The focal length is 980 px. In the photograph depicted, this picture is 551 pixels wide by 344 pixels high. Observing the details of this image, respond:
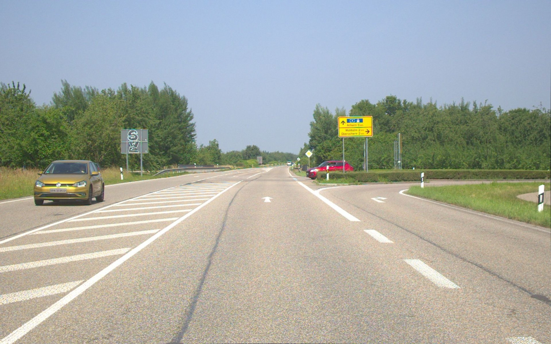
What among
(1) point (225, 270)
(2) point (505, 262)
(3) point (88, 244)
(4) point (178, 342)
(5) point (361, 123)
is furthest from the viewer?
(5) point (361, 123)

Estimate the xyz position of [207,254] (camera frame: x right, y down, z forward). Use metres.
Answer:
(-1.02, 1.32, 15.21)

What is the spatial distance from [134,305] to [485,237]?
34.1 feet

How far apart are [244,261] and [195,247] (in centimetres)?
228

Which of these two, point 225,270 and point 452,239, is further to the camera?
point 452,239

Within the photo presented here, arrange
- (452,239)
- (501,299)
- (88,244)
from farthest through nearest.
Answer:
(452,239) > (88,244) > (501,299)

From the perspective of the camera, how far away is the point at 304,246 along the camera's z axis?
16.6m

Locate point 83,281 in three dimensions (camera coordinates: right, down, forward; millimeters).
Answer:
(-2286, 1347, 11794)

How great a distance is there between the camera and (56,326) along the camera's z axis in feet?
28.5

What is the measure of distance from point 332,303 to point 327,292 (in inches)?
29.9

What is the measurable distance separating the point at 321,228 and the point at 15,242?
6529mm

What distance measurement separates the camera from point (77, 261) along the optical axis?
14.1 metres

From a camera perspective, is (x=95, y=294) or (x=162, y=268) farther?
(x=162, y=268)

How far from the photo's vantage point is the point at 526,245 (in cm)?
1714

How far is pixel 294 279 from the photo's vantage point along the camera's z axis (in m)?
12.0

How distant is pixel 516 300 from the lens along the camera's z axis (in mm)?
10458

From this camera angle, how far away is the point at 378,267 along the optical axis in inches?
532

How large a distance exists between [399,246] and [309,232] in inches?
125

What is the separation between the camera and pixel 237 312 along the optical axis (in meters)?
9.47

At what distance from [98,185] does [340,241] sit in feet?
52.0

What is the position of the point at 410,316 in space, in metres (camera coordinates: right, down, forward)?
(1.31, 1.41, 9.40)

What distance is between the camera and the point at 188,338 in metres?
8.35

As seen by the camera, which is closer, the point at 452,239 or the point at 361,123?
the point at 452,239
